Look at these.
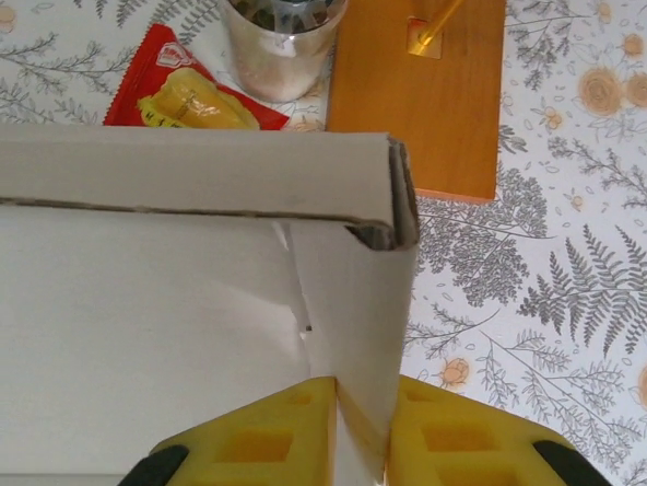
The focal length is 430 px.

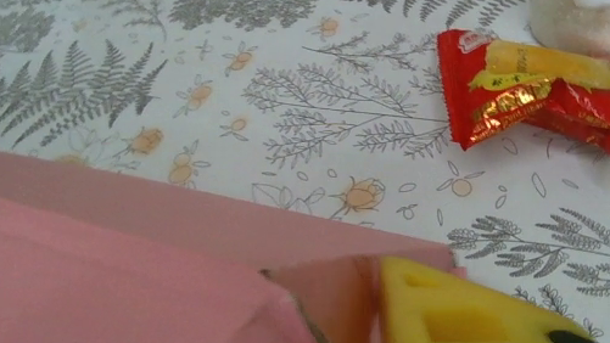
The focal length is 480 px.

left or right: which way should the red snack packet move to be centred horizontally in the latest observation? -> Left.
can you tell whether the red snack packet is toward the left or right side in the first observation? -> Left.
